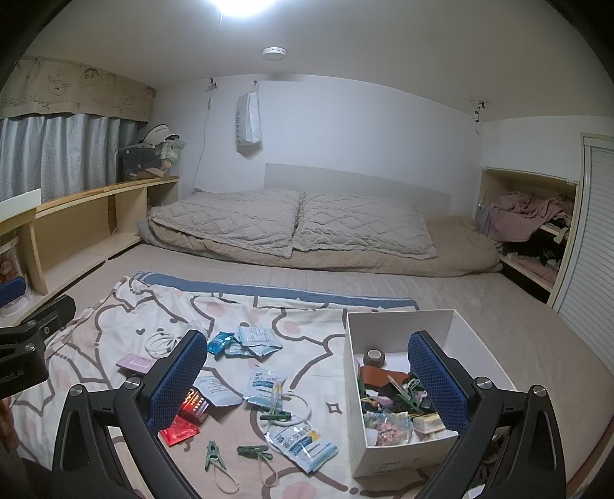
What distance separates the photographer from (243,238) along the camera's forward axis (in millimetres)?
985

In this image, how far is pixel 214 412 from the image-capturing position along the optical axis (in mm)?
324

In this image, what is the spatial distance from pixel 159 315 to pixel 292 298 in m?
0.40

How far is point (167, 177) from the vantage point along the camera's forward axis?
3.648 ft

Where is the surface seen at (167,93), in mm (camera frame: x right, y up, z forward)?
(-915, 1109, 1021)

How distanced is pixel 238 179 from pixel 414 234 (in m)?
1.00

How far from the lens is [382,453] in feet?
0.66

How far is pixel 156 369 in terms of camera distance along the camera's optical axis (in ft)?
0.23

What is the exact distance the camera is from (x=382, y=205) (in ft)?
3.77

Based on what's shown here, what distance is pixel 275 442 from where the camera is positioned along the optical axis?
0.29 metres

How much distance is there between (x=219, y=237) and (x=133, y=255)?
420 millimetres

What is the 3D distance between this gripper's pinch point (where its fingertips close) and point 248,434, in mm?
302

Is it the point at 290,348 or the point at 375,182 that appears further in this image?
the point at 375,182

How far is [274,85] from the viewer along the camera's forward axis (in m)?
1.05

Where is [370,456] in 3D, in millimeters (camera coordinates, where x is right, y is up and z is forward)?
(72, -225, 205)

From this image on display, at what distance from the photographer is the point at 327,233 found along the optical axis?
3.328ft

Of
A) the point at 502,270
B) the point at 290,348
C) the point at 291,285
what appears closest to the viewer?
the point at 290,348

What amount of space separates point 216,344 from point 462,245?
4.075ft

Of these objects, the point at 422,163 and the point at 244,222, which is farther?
the point at 422,163

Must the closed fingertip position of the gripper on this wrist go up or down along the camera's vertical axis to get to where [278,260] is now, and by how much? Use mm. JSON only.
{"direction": "up", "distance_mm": 56}

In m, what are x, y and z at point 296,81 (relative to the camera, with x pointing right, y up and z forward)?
(-0.070, 1.029, 1.043)

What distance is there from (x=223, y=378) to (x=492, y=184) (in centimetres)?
180.6

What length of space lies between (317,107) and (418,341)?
135.9 cm

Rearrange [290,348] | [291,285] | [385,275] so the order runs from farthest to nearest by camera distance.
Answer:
1. [385,275]
2. [291,285]
3. [290,348]

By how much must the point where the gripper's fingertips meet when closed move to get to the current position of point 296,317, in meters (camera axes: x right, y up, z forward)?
(-0.033, -0.100, 0.481)

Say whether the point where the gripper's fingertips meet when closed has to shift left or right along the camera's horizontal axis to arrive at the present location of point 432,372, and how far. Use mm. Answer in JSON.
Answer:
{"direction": "right", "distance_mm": 50}
